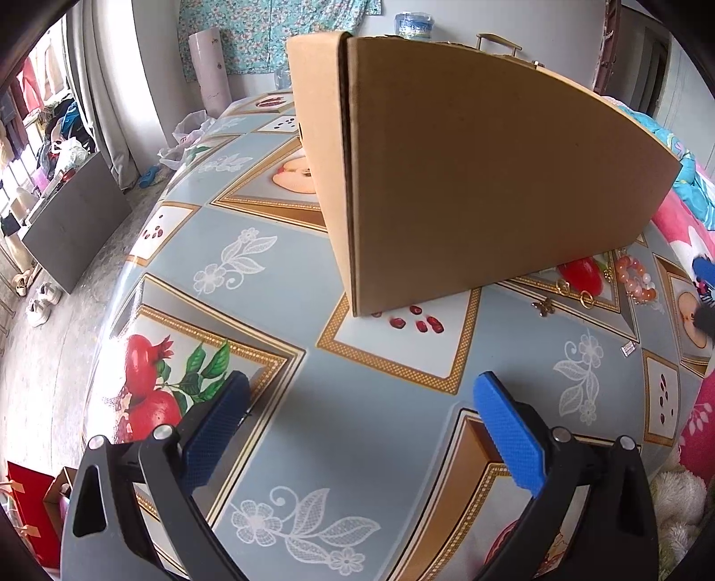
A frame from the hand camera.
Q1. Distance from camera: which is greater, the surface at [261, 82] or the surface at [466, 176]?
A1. The surface at [261, 82]

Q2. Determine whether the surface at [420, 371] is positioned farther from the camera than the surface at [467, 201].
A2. Yes

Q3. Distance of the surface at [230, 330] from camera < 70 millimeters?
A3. No

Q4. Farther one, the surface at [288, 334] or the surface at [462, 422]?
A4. The surface at [288, 334]

